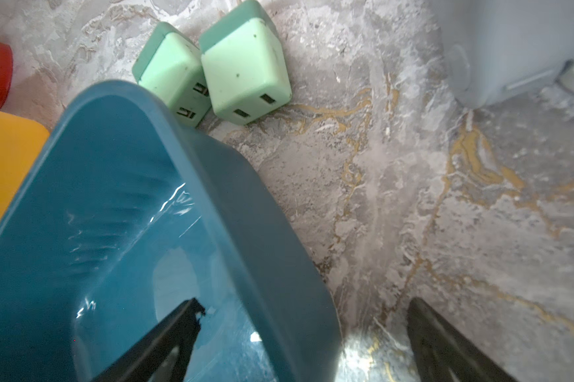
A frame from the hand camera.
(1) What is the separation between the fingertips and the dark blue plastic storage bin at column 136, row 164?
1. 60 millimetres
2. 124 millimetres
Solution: 2
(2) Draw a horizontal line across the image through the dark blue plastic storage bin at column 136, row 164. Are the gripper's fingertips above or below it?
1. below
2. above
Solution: 1
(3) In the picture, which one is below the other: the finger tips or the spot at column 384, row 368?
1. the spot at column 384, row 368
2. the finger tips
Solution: 1
